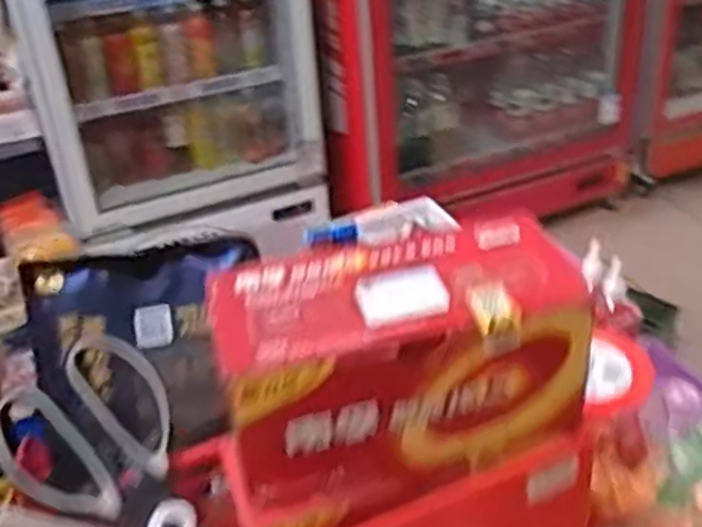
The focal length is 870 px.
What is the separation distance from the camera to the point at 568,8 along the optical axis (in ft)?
8.534

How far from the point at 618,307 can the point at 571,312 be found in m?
0.512

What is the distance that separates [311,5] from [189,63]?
1.545ft

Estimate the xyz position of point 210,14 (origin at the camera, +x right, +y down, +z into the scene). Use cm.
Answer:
(-39.7, -70.6, 247.8)

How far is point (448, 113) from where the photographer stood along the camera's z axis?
270.1 cm

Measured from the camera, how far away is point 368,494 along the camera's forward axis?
45.4cm

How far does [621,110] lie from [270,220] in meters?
1.195

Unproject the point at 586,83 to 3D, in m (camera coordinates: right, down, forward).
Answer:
(0.754, -0.577, 2.716)

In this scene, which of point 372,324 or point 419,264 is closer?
point 372,324

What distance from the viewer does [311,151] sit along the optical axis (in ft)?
8.202

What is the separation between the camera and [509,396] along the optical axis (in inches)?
17.91

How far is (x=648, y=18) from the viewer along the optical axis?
267.6 centimetres

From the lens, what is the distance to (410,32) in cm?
252.5

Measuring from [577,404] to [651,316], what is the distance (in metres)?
1.586

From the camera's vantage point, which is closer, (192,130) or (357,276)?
(357,276)

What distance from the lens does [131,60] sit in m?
2.437

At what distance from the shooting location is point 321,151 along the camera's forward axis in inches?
98.71

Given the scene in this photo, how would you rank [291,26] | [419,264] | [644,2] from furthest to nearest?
[644,2] > [291,26] > [419,264]

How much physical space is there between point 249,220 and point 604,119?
3.910ft

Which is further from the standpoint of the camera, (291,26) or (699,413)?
(291,26)

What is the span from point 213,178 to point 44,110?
47.4 centimetres

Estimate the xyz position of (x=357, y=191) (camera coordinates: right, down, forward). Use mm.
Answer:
(20, -204, 2483)

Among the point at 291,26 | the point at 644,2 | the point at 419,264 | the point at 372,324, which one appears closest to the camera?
the point at 372,324
